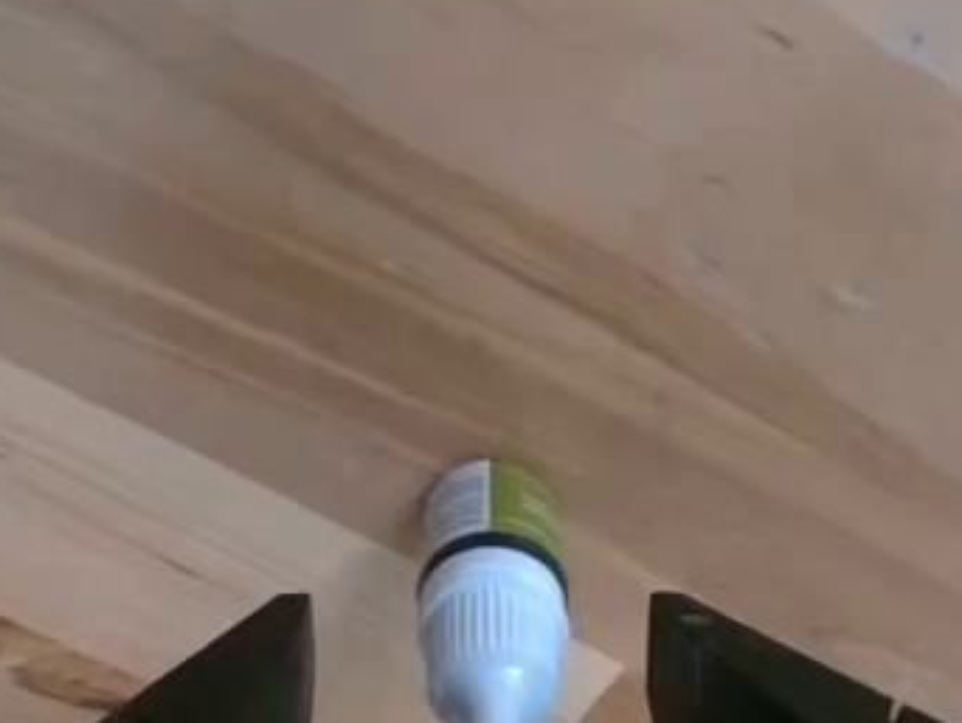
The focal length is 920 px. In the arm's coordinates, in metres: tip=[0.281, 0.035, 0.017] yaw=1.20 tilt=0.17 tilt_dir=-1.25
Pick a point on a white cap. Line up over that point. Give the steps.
White cap: pixel (490, 594)
Going straight down, the gripper lands at: (487, 629)
Error right in the picture ~ 0.001 m
Error up in the picture ~ 0.009 m
Picture right, in the arm's axes = (cos(yaw), sin(yaw)) = (cos(1.20), sin(1.20)) = (0.362, 0.932)
Picture up, in the arm's axes = (-sin(yaw), cos(yaw)) = (-0.932, 0.362)
Move = error right * picture right + error up * picture up = 0.001 * (0.362, 0.932) + 0.009 * (-0.932, 0.362) = (-0.008, 0.004) m
Goal = tip + move = (0.281, 0.035) + (-0.008, 0.004) = (0.273, 0.039) m
Length of the move = sqrt((-0.008)**2 + 0.004**2) = 0.009 m
Lined up already (within 0.02 m)? 0.009 < 0.02, so yes
